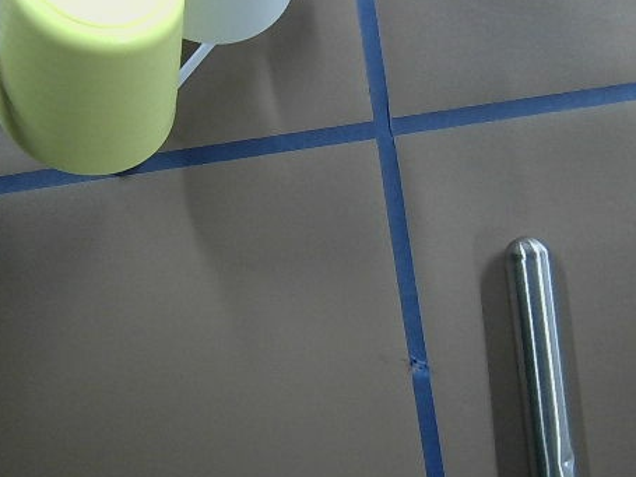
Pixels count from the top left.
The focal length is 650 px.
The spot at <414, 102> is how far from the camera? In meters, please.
0.361 meters
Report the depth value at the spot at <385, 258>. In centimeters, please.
36.0 centimeters
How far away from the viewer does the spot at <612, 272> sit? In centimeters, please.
36.3 centimeters
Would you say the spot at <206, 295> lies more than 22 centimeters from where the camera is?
Yep
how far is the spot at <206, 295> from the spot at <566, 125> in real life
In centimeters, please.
22.0 centimeters
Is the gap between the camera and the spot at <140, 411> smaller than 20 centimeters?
Nope
